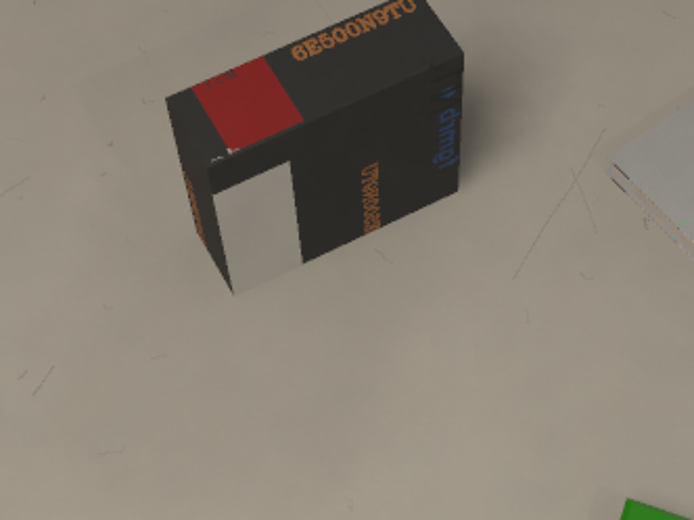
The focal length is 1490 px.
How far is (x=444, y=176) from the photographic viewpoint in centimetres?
50.2

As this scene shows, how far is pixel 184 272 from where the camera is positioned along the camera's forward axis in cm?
50.3

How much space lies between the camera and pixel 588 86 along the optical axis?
0.537m

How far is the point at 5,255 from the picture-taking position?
1.670 ft

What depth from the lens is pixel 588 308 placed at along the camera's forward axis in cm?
48.9

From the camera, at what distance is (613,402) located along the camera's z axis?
1.543ft
